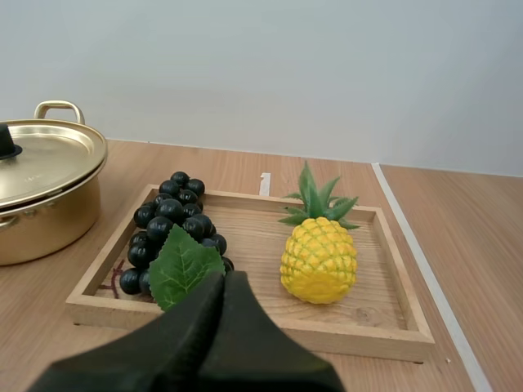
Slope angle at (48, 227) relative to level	78 degrees
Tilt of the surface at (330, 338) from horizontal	87 degrees
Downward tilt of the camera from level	34 degrees
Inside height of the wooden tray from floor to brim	0.6 inches
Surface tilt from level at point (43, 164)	10 degrees
